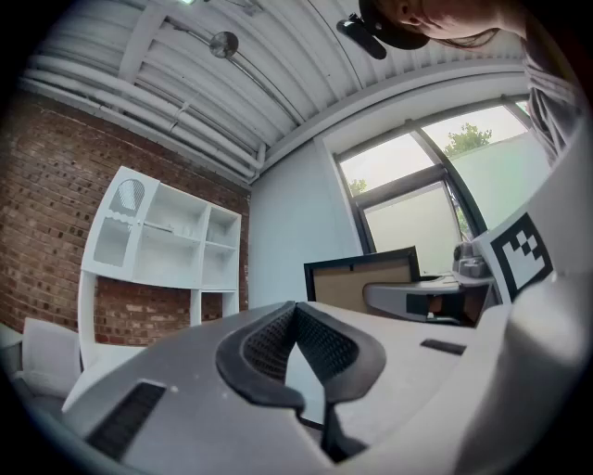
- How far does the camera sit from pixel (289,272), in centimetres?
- 116.4 cm.
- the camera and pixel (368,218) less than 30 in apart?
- No.
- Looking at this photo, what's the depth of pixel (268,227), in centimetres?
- 147.2 cm.
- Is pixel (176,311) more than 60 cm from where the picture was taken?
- Yes.
